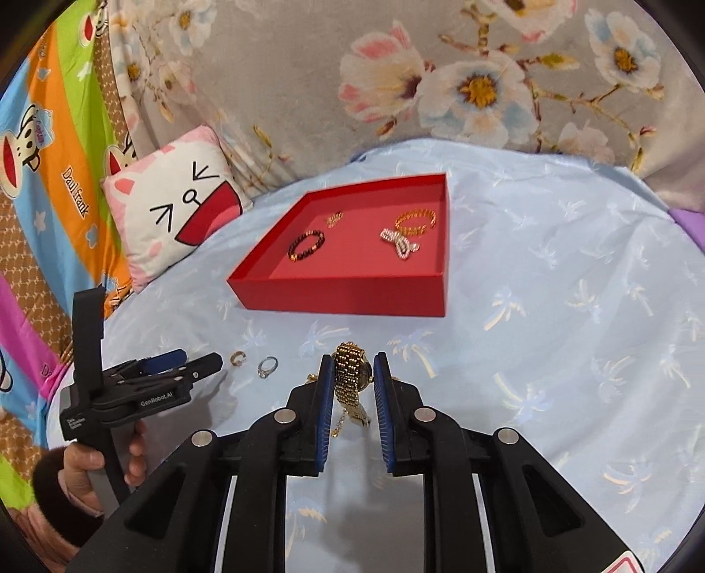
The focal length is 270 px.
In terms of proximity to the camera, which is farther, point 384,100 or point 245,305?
point 384,100

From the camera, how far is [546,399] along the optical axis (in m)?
0.15

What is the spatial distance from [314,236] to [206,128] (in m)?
0.54

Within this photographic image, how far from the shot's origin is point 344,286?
0.24 m

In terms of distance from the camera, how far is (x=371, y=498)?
0.451 ft

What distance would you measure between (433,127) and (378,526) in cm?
56.4

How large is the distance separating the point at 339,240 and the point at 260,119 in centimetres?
39.1

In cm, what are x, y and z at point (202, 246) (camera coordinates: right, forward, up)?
(-35.4, 55.9, 11.7)

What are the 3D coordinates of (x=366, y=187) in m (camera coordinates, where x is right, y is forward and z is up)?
(0.019, 0.413, 0.174)

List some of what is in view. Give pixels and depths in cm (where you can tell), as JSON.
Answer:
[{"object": "gold watch", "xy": [350, 375], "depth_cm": 12.4}, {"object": "red tray", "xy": [347, 290], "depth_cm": 24.5}, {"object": "gold bangle", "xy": [415, 218]}, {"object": "floral blanket", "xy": [440, 88], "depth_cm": 35.2}, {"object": "striped cartoon sheet", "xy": [48, 146]}, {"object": "dark bead bracelet", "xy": [307, 245]}]

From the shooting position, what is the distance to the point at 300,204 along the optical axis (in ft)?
1.42

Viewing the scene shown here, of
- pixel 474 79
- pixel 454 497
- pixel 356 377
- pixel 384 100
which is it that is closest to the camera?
pixel 454 497

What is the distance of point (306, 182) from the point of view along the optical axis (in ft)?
1.90

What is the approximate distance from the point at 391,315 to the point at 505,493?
0.684ft

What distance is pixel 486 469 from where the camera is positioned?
0.201 feet

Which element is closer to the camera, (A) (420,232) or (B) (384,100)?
(A) (420,232)

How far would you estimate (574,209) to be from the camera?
0.27m

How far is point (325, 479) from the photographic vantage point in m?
0.15
